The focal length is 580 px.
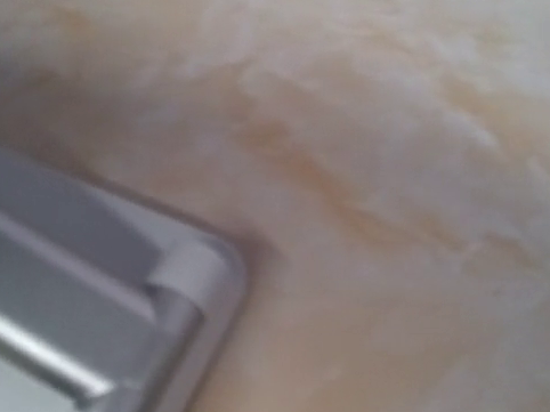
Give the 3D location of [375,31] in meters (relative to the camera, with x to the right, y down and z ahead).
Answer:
(0.030, -0.052, 0.170)

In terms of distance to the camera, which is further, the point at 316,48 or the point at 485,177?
the point at 316,48

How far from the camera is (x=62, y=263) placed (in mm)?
118

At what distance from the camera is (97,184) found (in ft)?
0.449

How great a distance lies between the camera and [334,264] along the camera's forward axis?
126mm

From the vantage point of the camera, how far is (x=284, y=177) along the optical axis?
13.9 cm

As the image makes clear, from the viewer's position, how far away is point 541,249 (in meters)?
0.129

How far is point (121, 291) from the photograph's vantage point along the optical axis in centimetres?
11.5

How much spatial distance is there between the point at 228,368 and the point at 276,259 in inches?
1.04

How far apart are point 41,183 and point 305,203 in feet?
0.211

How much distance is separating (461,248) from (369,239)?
2.1 centimetres

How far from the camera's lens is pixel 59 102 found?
0.153 metres

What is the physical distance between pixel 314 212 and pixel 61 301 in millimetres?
59

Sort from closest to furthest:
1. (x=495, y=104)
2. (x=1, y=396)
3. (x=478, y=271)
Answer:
(x=1, y=396) < (x=478, y=271) < (x=495, y=104)

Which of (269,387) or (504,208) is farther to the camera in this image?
(504,208)

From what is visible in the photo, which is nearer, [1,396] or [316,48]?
[1,396]

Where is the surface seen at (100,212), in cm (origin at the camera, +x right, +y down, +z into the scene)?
(-4.0, 0.1, 13.1)

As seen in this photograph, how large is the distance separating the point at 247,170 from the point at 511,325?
0.070 m

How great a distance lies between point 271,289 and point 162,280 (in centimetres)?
2.3

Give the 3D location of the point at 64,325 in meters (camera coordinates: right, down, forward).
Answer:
(-0.041, 0.024, 0.109)

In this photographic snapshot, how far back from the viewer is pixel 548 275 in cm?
12.5

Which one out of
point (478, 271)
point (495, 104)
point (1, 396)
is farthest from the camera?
point (495, 104)

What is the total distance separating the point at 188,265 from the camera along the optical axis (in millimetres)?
120
